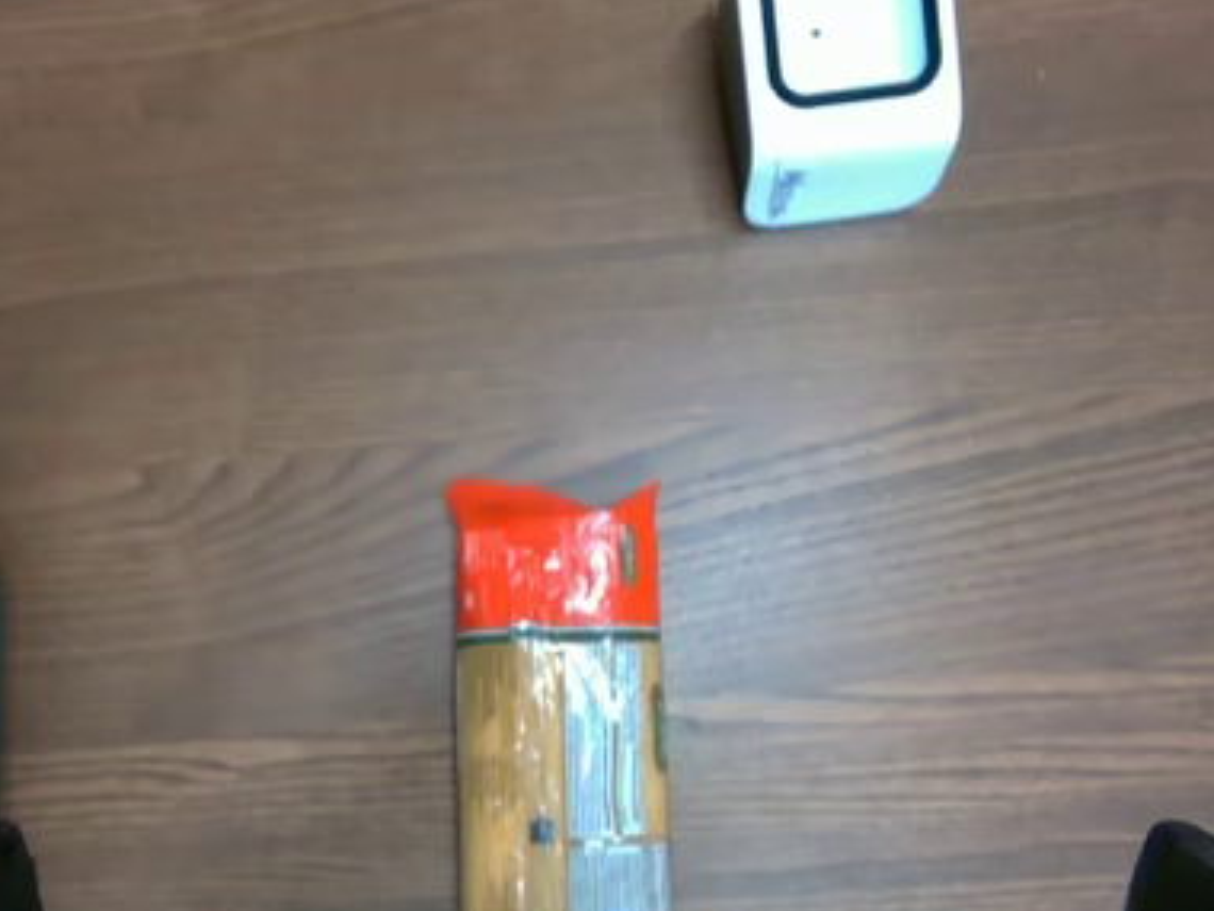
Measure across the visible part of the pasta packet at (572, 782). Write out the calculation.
True span: about 8.4 cm
Edge pixels: (458, 786), (665, 780)
Span in the image = sqrt((665 - 458)^2 + (786 - 780)^2) = 207 px
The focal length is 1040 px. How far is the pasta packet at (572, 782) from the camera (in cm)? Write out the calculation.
Depth = focal length * true span / span in the image = 1040 * 8.4 / 207 = 42.2 cm
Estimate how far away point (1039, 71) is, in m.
0.50
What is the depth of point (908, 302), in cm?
48.1
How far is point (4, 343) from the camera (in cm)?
48.2
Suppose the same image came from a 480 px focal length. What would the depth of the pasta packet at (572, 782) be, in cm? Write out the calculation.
Depth = focal length * true span / span in the image = 480 * 8.4 / 207 = 19.5 cm
